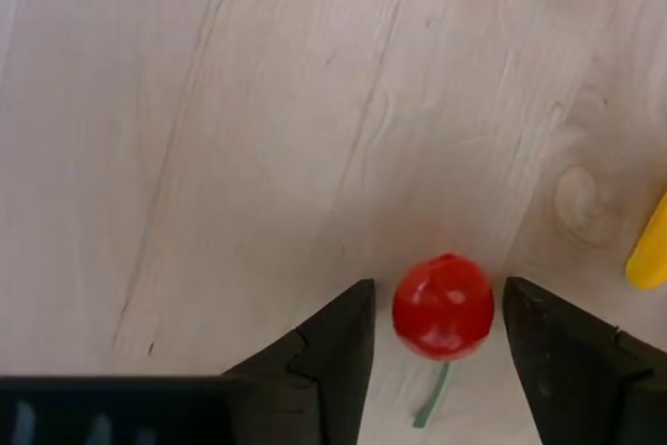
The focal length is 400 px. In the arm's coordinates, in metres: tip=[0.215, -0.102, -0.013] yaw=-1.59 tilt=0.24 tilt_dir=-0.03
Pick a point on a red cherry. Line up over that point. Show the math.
Red cherry: pixel (444, 305)
Where the gripper would land: (431, 296)
Offset right in the picture ≈ 0.001 m
Offset up in the picture ≈ 0.004 m
Picture right, in the arm's axes = (cos(yaw), sin(yaw)) = (cos(-1.59), sin(-1.59)) = (-0.019, -1.000)
Picture up, in the arm's axes = (-sin(yaw), cos(yaw)) = (1.000, -0.019)
Move = offset right · picture right + offset up · picture up = 0.001 · (-0.019, -1.000) + 0.004 · (1.000, -0.019) = (0.004, -0.001) m
Goal = tip + move = (0.215, -0.102) + (0.004, -0.001) = (0.219, -0.103) m
Distance to move = √(0.004² + (-0.001)²) = 0.004 m
Lined up to begin with (within 0.02 m)? 0.004 < 0.02, so yes
